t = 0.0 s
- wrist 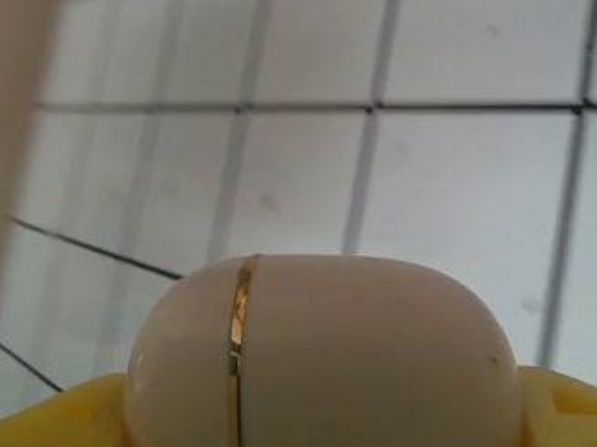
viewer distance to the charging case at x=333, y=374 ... 3 in.
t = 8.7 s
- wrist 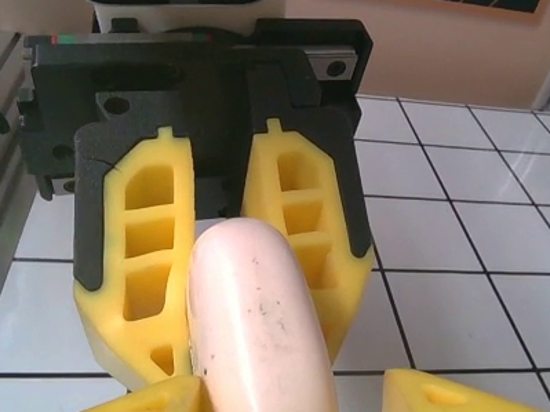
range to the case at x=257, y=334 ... 3 in.
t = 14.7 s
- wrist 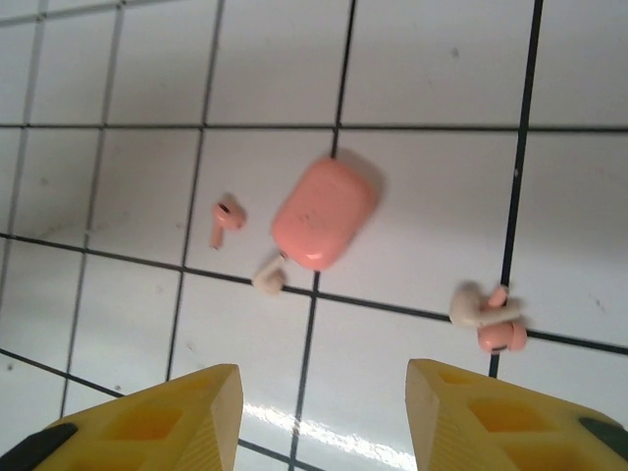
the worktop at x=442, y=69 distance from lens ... 8 in.
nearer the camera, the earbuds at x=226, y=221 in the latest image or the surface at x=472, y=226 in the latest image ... The surface at x=472, y=226 in the latest image.
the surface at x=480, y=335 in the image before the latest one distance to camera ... 17 in.
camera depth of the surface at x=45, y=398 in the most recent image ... 12 in.
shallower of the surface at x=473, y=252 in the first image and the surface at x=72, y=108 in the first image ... The surface at x=473, y=252 in the first image.
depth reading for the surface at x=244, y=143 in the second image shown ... 6 in.
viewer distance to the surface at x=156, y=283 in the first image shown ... 17 in.
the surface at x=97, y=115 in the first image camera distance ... 21 in.
